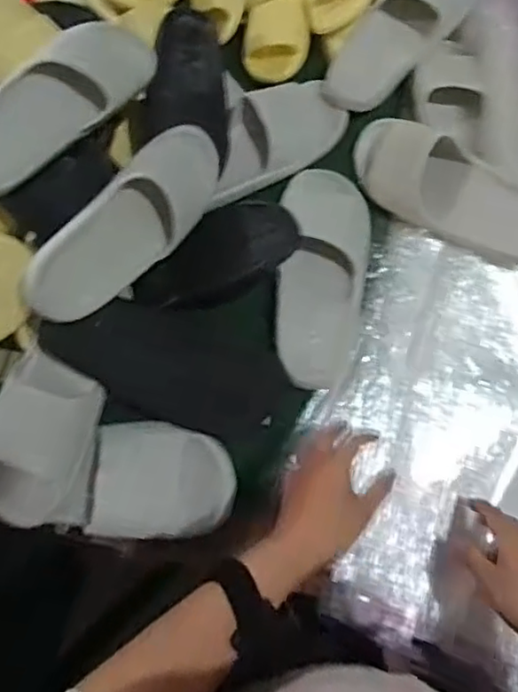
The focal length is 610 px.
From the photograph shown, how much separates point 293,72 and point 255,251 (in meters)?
0.30

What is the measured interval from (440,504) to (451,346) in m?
0.16

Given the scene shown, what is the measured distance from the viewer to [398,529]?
64.0cm

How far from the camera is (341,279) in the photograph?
2.347ft

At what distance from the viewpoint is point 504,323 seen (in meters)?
0.68

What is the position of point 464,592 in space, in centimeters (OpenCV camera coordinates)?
(19.8, 22.1, 63.7)

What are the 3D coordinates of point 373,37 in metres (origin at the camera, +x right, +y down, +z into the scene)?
(0.152, -0.406, 0.733)

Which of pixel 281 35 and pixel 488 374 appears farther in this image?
pixel 281 35

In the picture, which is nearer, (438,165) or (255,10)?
(438,165)

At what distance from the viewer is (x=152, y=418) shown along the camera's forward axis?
0.71 m

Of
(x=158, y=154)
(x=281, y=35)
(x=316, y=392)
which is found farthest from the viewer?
(x=281, y=35)

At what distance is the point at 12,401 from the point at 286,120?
446mm

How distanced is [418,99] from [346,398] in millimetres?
397

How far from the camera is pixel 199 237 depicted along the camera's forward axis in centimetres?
69.9

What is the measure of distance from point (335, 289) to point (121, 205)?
0.850 ft

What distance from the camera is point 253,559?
0.50 metres

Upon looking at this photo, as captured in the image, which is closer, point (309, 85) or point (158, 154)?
point (158, 154)

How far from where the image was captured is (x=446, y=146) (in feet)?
2.18

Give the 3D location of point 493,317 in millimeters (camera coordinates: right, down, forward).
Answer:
(263, -35, 678)

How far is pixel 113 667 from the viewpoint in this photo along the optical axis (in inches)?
17.75

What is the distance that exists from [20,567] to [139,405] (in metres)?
0.48

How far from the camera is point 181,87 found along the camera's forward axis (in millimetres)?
736

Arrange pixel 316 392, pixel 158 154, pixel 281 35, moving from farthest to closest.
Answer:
pixel 281 35 > pixel 316 392 > pixel 158 154
